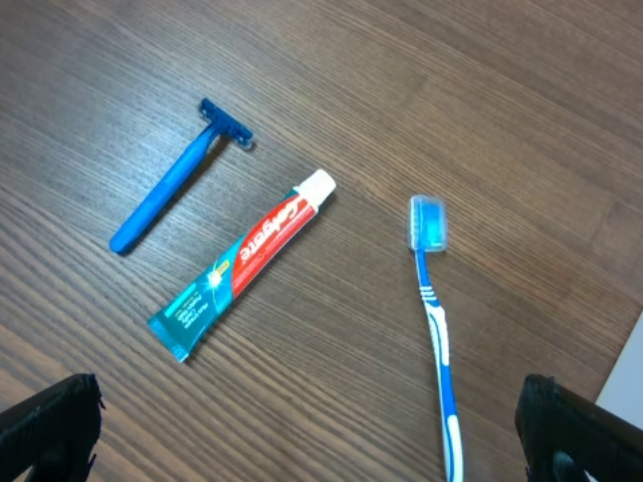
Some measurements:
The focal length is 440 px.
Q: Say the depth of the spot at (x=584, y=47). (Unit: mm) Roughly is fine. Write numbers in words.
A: Three hundred thirty-four millimetres.
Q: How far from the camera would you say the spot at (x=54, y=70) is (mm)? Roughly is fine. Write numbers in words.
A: Two hundred eighty-four millimetres.
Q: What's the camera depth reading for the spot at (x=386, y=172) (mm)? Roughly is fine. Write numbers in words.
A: Three hundred millimetres.
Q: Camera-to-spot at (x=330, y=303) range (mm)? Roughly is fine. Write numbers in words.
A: Two hundred eighty-two millimetres.
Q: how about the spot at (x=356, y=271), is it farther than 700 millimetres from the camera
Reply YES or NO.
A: NO.
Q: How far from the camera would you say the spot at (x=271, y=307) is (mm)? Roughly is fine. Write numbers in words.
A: Two hundred seventy-seven millimetres.
